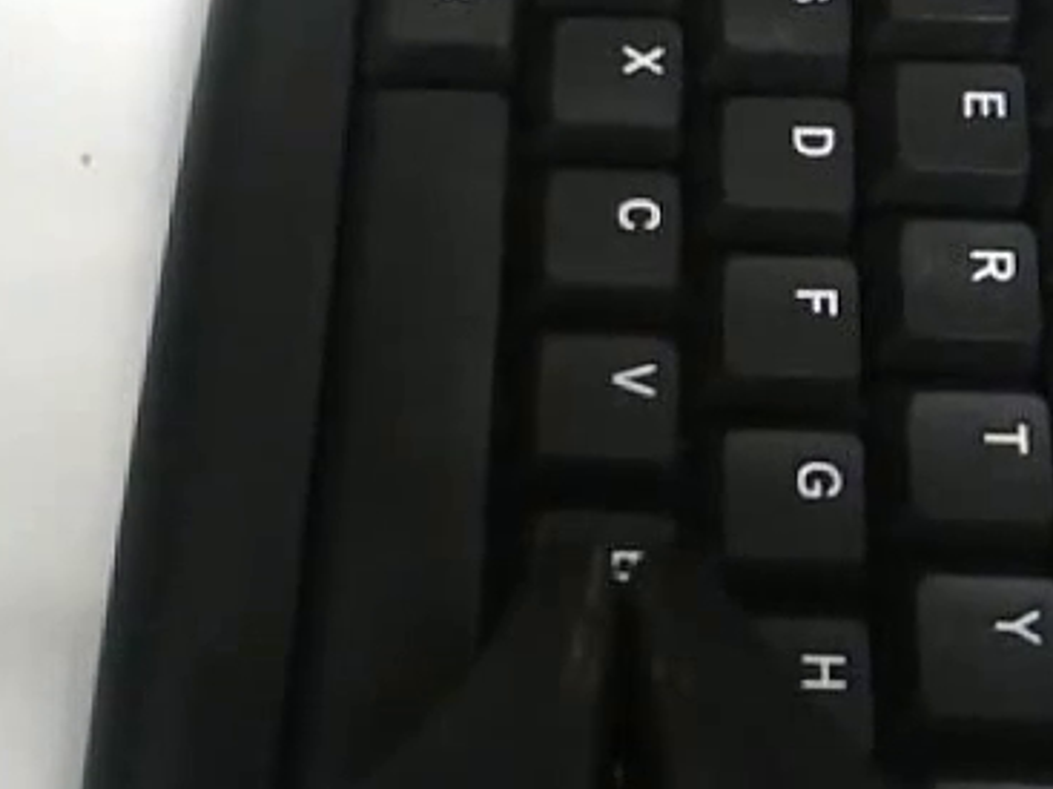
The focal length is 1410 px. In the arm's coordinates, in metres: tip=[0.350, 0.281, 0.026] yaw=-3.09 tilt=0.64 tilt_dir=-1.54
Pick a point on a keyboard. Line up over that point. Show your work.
Keyboard: at (807, 156)
Going straight down, the gripper lands at: (613, 721)
Offset right in the image: about 0.020 m
Offset up in the image: about 0.060 m
Image right, in the arm's axes = (cos(yaw), sin(yaw)) = (cos(-3.09), sin(-3.09)) = (-0.999, -0.052)
Image up, in the arm's axes = (-sin(yaw), cos(yaw)) = (0.052, -0.999)
Move = offset right * image right + offset up * image up = 0.020 * (-0.999, -0.052) + 0.060 * (0.052, -0.999) = (-0.017, -0.061) m
Goal = tip + move = (0.350, 0.281) + (-0.017, -0.061) = (0.333, 0.220) m
Distance to move = sqrt((-0.017)^2 + (-0.061)^2) = 0.063 m
Lined up before the move (within 0.02 m)? 0.063 >= 0.02, so no
